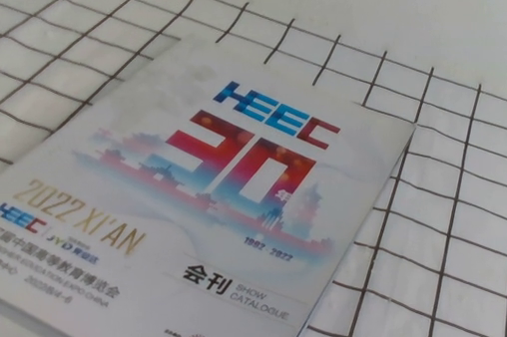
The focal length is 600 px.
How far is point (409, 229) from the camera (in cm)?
43.9
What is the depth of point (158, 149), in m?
0.43
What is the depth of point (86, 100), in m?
0.46
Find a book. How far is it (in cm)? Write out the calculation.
Position in the image: (191, 212)
Edges: (49, 138), (328, 282)
Apparent span = √((328 − 49)² + (282 − 138)²) = 314 px
Physical span ≈ 21.4 cm
Depth = focal length × physical span / apparent span = 600 × 21.4 / 314 = 40.9 cm
